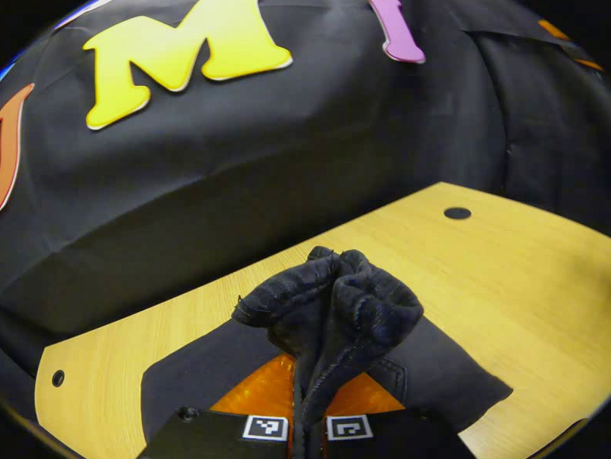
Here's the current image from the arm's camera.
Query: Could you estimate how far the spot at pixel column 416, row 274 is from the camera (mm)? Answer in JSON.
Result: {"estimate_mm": 300}
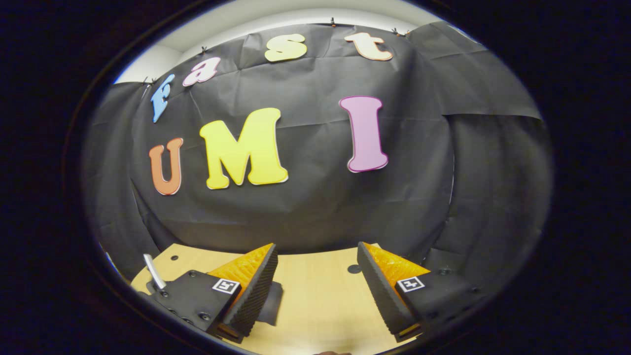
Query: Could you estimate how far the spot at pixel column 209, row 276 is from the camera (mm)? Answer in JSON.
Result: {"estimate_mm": 62}
